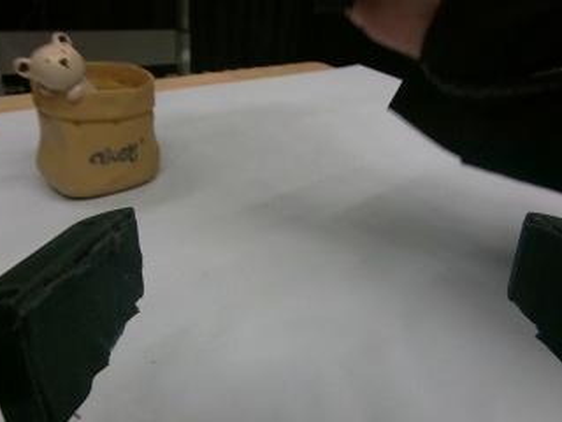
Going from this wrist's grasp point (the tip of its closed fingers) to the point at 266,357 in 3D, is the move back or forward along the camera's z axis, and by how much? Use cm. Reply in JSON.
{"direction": "forward", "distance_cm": 7.9}

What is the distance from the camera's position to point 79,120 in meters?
0.244

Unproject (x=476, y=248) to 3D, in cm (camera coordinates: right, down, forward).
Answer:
(15.1, 2.9, 29.0)

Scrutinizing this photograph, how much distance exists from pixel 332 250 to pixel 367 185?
0.343ft

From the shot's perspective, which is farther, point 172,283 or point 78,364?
point 172,283

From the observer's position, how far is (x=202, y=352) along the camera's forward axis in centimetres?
19.0

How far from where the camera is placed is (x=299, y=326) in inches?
8.30

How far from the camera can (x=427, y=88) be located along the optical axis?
211 millimetres

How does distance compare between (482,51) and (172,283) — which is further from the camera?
(172,283)

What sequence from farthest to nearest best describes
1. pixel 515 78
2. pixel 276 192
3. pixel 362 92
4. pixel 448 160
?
pixel 362 92
pixel 448 160
pixel 276 192
pixel 515 78

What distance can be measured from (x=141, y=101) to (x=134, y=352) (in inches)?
6.52

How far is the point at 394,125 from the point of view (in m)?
0.475

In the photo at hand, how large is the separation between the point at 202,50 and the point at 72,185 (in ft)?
7.218

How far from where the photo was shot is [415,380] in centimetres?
19.2

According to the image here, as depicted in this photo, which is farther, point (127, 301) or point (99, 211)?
point (99, 211)

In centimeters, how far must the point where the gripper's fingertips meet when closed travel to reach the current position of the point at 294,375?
10.4

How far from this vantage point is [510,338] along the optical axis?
8.75 inches

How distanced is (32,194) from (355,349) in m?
0.242

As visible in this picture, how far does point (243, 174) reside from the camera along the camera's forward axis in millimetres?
333

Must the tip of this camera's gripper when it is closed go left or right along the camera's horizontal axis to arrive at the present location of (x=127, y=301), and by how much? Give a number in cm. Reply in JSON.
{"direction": "left", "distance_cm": 4.5}

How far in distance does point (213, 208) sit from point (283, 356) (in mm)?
131

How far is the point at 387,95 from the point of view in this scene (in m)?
0.565

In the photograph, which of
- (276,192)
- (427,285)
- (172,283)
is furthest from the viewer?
(276,192)

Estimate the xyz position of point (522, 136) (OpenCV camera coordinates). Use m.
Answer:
(0.124, -0.038, 0.191)

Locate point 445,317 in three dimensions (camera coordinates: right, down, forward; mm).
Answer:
(100, 65, 229)

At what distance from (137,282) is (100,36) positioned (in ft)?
5.737

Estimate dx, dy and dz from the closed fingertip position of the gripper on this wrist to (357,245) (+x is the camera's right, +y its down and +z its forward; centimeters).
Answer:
(4.3, 1.7, 16.1)
